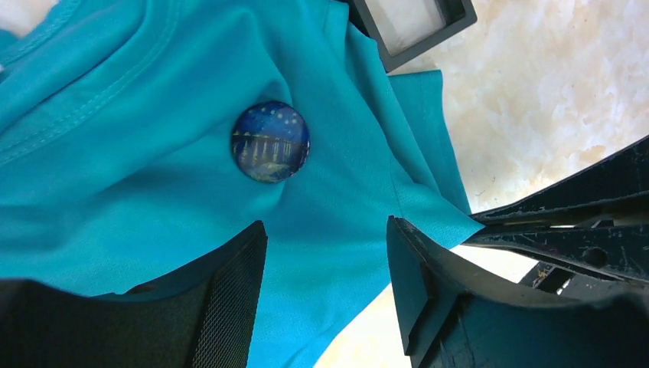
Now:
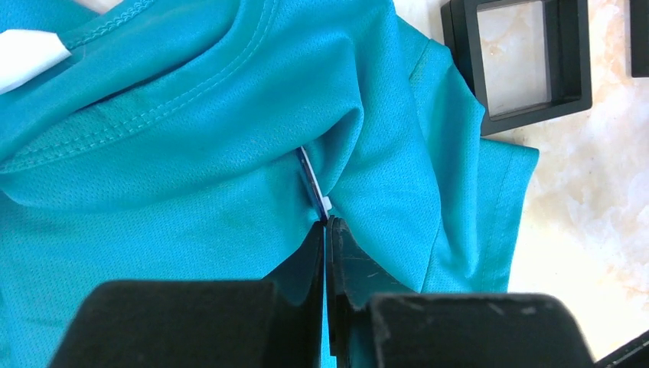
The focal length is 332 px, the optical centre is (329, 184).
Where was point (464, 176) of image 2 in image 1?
[381, 107]
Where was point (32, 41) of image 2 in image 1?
out of view
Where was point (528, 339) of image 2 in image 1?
on the gripper
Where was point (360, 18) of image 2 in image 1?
out of view
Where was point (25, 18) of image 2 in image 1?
out of view
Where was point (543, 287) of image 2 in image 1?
[485, 197]
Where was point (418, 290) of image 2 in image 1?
on the gripper
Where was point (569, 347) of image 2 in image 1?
on the gripper
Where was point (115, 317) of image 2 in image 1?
on the gripper
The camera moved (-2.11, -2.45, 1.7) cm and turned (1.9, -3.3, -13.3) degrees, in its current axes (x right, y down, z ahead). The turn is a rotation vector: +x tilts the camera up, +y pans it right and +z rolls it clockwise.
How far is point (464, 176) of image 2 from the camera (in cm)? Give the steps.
In image 1: (381, 107)
Lens distortion: small
Without the rotation = (381, 107) rotated by (-1.9, 3.3, 13.3) degrees = (415, 134)
Disparity in x = 415 − 464 = -49 px
Pixels from centre = 415 − 329 = 86 px
Depth = (focal length × move right − pixels from centre × move ahead) ÷ disparity = (332 × (-2.11) − 86 × 1.7) ÷ (-49) = (-700.52 − 146.2) ÷ (-49) = -846.72 ÷ (-49) = 17.3 cm
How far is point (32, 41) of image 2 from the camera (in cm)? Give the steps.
In image 1: out of view, so can't triangulate
Depth by eye ≈ 11.8 cm
